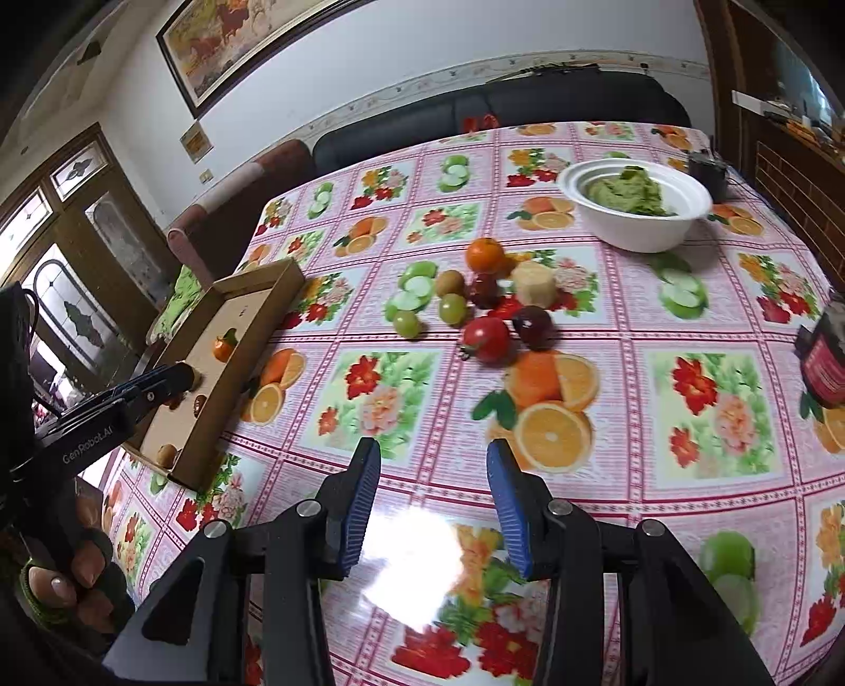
Question: If the camera had to dodge the shallow cardboard box near column 253, row 301, which way should it dodge, right or left?
A. right
B. left
Answer: A

Question: If the goal is to get the shallow cardboard box near column 253, row 301 farther from the photo's vertical midline, should I tap its left or right side?
A. right
B. left
Answer: A

